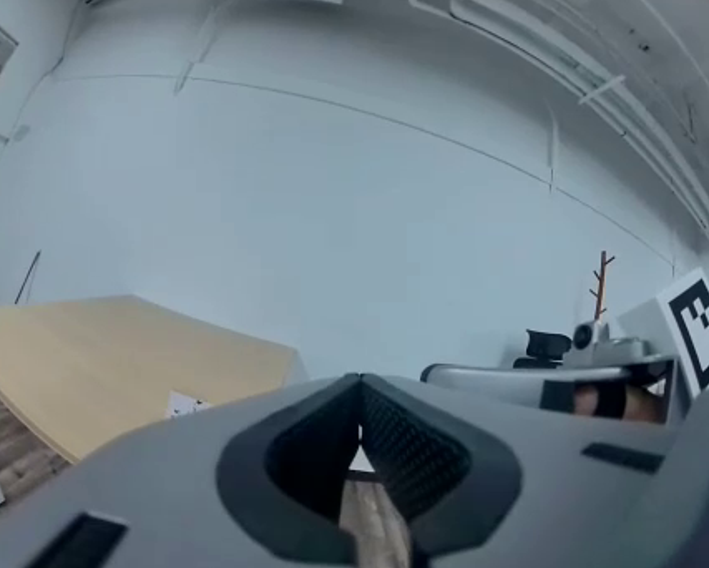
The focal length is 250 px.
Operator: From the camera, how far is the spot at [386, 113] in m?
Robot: 1.21
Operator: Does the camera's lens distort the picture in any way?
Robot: Yes, the wide-angle lens makes straight lines look curved, especially toward the top and right.
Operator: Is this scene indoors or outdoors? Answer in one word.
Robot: Indoors
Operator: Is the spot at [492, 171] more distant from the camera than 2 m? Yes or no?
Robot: no
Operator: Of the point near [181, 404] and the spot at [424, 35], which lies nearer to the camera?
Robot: point near [181, 404]
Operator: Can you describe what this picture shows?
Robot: A wide-angle view past dark gripper fingers shows a large pale wall, a light wood-coloured tabletop on the left, and some equipment with a black-and-white marker on the right.
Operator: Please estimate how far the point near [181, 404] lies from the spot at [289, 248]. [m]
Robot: 0.90
